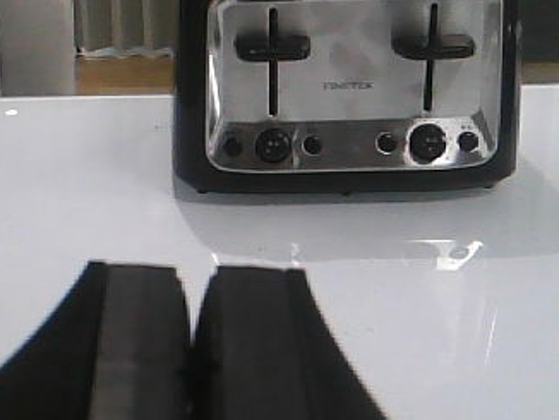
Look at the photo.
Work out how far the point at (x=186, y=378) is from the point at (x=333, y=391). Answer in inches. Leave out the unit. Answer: 0.6
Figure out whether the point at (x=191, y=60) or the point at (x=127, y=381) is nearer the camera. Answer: point at (x=127, y=381)
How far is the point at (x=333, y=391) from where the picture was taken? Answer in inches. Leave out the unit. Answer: 3.6
